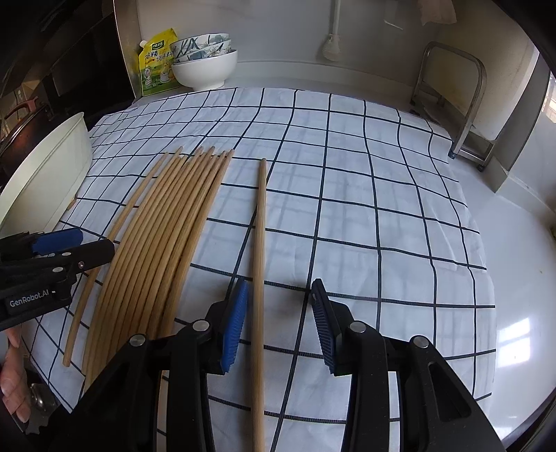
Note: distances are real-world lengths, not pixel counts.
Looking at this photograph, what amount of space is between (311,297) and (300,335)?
0.022 meters

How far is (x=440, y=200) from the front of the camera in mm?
165

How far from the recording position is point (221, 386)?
9.4 cm

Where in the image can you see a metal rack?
[466, 104]

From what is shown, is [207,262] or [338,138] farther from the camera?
[338,138]

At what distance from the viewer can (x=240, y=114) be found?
25.1cm

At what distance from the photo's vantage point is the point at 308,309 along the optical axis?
0.120 meters

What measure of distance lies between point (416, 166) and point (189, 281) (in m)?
0.247

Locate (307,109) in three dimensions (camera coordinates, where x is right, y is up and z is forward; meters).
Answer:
(0.038, 0.167, 0.242)

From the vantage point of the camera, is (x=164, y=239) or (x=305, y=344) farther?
(x=164, y=239)

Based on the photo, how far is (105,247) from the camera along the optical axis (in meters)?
0.120

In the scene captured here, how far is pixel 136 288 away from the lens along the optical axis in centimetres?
12.1

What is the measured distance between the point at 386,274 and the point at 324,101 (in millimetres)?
228

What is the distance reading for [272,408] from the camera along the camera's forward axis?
8.7 centimetres

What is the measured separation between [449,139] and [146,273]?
358 millimetres

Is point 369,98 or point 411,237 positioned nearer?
point 411,237

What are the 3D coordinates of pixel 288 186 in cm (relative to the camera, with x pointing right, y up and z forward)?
(0.8, 4.2, 17.4)

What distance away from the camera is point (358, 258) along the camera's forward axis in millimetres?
137
